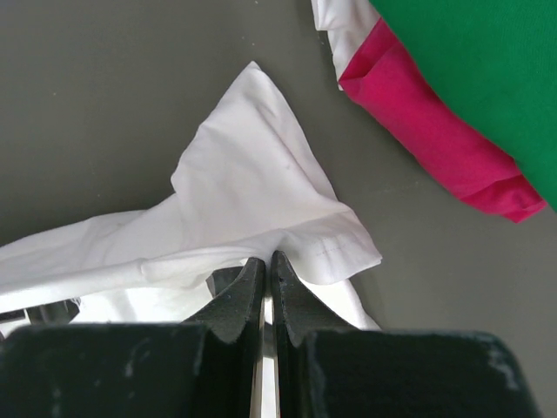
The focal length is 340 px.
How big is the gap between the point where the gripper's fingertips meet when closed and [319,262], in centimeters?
3.2

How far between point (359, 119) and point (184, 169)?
13.2 centimetres

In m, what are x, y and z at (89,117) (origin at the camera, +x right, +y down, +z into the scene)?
(-0.152, -0.076, 0.272)

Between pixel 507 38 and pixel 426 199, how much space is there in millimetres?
136

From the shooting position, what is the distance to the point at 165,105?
0.866ft

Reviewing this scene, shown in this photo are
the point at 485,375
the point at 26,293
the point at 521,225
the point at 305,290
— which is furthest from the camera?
the point at 521,225

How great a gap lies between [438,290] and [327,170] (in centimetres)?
12.8

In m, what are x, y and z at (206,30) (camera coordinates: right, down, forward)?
(-0.053, -0.134, 0.251)

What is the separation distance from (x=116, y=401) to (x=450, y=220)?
0.879 feet

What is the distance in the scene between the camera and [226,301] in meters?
0.090

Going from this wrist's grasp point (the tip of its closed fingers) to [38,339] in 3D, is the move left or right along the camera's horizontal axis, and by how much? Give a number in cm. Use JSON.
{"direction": "left", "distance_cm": 2.0}

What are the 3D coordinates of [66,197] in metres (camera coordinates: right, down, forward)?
(-0.180, -0.012, 0.286)

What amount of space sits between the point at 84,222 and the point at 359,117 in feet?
0.766

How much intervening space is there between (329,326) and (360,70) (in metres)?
0.173

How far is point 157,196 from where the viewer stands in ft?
0.909

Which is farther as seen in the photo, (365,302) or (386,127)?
(365,302)

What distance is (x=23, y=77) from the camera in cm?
27.2

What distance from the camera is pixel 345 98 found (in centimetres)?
24.9

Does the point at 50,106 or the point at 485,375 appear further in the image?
the point at 50,106

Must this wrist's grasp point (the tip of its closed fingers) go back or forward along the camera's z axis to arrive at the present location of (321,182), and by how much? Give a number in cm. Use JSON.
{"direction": "forward", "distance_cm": 9.5}

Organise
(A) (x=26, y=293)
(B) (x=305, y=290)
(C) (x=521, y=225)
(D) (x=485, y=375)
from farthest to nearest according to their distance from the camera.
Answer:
(C) (x=521, y=225)
(A) (x=26, y=293)
(B) (x=305, y=290)
(D) (x=485, y=375)

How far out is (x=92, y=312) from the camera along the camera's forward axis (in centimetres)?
28.9

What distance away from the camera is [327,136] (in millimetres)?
255

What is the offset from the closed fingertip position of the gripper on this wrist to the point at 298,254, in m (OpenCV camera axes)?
(0.014, 0.001, 0.018)

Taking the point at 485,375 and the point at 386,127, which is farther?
the point at 386,127

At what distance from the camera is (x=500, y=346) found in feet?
0.109

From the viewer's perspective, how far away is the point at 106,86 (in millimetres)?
266
